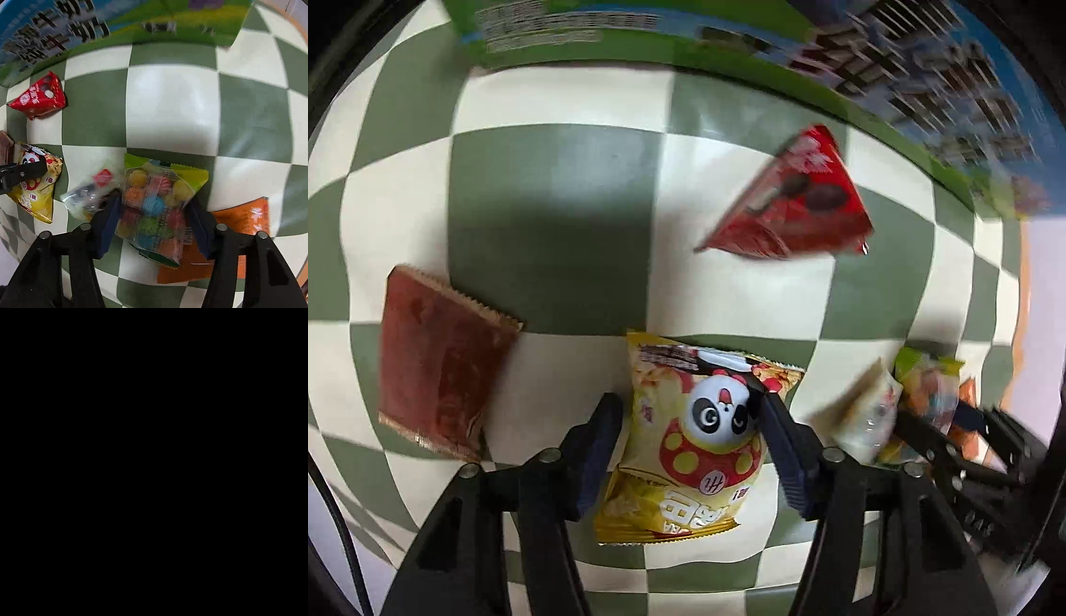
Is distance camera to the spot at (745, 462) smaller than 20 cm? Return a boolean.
True

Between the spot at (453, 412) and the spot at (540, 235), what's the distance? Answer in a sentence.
They're about 7.9 cm apart.

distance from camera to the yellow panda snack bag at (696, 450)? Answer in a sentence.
It's 9.4 cm away.

